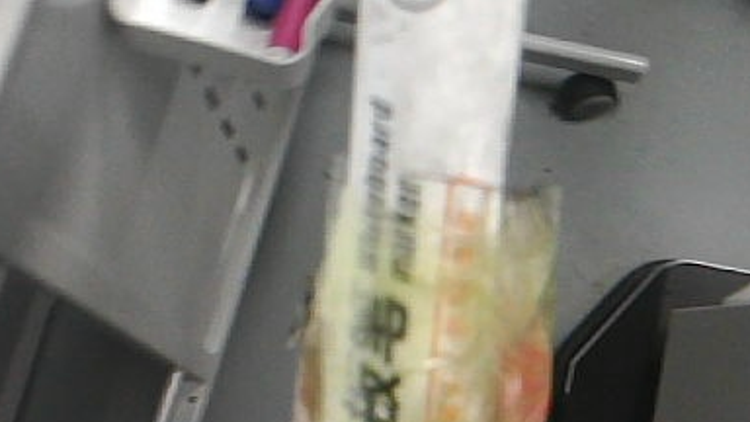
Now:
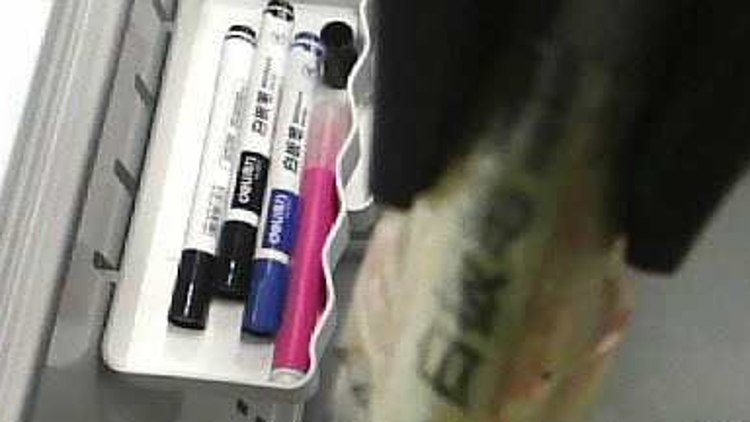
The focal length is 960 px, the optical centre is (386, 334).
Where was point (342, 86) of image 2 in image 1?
out of view
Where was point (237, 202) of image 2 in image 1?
out of view
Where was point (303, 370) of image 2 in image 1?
[295, 49]
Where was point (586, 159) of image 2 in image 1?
moved
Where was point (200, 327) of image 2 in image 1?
out of view
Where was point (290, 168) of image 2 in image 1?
out of view
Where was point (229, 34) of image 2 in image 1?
out of view
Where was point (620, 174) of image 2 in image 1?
moved
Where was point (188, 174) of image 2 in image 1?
out of view
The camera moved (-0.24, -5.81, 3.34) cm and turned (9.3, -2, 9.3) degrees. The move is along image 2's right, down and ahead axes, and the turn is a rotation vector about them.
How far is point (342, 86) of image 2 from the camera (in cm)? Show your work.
Match in image 1: out of view, so can't triangulate
Depth: about 43.2 cm
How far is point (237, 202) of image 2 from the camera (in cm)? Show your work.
Match in image 1: out of view, so can't triangulate
Depth: about 40.7 cm
